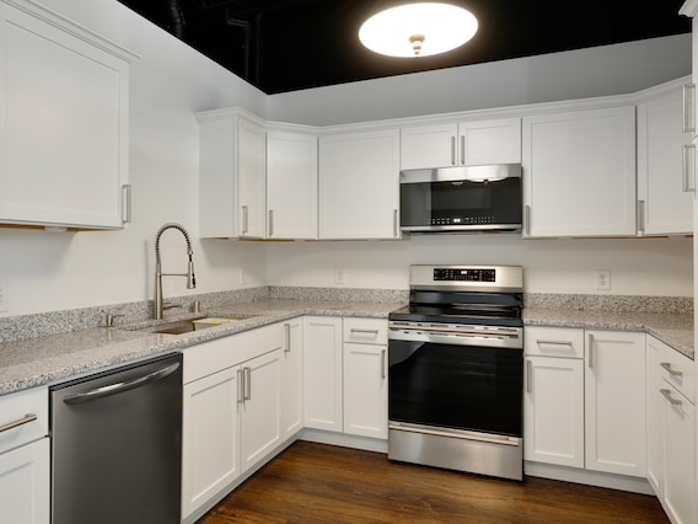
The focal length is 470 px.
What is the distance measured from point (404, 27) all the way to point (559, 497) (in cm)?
247

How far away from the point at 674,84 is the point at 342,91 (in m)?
2.18

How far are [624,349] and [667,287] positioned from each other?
2.36ft

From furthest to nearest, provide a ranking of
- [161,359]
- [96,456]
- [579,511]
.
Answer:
[579,511]
[161,359]
[96,456]

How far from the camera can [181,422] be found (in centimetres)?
199

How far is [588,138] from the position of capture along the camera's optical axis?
112 inches

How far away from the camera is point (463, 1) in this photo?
1.97 m

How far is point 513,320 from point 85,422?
2.14 m

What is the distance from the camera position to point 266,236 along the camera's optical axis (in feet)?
10.7

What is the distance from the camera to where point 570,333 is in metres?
2.64

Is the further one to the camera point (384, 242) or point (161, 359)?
point (384, 242)

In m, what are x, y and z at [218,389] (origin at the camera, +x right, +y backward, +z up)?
(-0.63, -2.26, -0.61)

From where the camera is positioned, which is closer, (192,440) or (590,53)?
(192,440)

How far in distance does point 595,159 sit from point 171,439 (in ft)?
8.89

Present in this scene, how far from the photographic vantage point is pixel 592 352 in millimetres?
2588

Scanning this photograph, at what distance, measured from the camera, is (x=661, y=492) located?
7.46 feet

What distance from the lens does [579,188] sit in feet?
9.41

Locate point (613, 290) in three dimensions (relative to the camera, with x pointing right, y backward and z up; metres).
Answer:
(1.68, -3.07, -0.18)

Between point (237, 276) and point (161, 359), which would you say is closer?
point (161, 359)

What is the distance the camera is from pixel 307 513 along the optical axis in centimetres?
233

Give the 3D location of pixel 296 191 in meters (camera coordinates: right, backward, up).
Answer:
(-0.37, -3.36, 0.50)

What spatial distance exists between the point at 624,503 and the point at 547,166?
1.89 meters

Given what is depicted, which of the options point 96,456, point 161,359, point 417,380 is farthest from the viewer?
point 417,380
